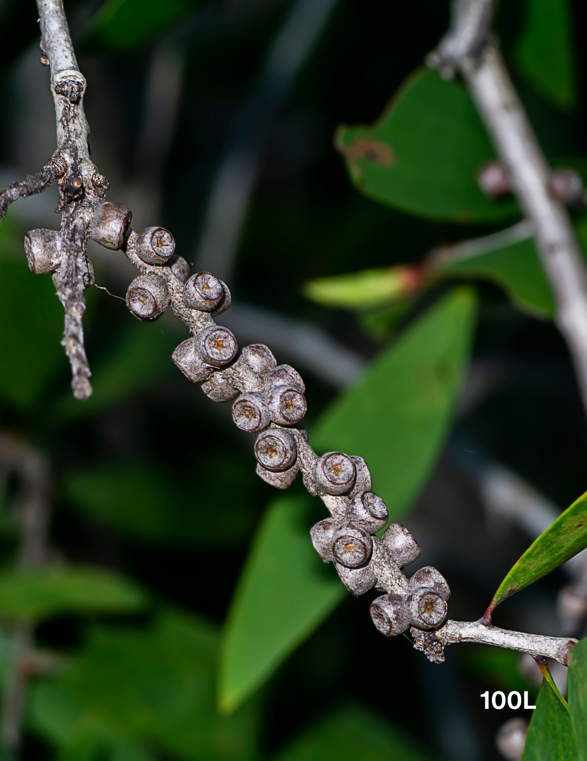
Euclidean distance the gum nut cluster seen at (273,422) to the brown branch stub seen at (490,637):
33 mm
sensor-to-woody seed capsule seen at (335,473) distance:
118 mm
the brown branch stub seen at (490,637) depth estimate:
116 mm
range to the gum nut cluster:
120 mm
